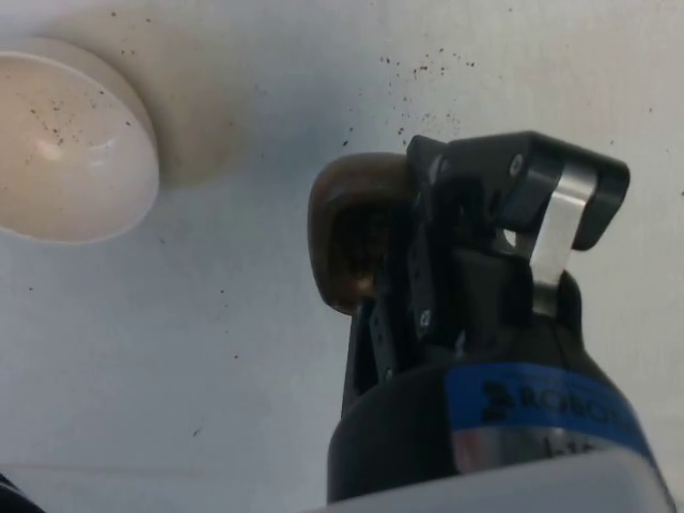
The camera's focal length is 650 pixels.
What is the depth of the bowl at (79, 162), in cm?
36.9
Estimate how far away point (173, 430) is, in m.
0.62
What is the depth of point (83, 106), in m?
0.38
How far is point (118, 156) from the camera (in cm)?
39.2
